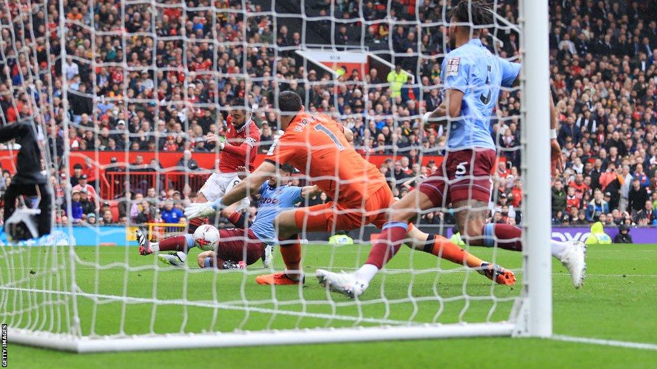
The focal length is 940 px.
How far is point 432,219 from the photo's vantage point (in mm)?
18172

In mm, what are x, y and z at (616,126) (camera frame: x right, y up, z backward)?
(7169, 1443, -23469)

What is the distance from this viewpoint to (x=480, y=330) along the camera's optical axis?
5.24 metres

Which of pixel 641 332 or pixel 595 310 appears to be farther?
pixel 595 310

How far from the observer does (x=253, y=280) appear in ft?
30.2

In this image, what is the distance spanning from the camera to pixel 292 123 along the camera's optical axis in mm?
7723

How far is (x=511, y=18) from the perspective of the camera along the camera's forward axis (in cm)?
991

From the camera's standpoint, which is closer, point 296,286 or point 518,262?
point 296,286

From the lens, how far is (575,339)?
5121 millimetres

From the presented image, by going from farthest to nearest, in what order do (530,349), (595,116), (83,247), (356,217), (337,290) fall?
(595,116)
(83,247)
(356,217)
(337,290)
(530,349)

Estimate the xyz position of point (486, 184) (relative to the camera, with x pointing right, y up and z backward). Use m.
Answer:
(1.18, 0.00, -7.07)

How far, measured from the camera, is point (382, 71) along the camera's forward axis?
15.0m

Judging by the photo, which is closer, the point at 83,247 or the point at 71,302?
the point at 71,302

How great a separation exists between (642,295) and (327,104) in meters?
6.72

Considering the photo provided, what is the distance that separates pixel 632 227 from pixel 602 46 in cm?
776

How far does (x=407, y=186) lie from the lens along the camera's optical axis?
13.1 metres

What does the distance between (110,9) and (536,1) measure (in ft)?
38.9

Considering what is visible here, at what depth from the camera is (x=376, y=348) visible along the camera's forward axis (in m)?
4.86

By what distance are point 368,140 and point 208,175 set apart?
4.79 m

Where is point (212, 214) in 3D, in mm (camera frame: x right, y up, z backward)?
(-918, -237, -7488)

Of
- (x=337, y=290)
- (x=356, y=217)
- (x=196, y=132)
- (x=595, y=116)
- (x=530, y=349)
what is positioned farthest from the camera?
(x=595, y=116)

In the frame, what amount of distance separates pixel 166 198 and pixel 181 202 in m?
0.91

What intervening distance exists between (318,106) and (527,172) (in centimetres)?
1008
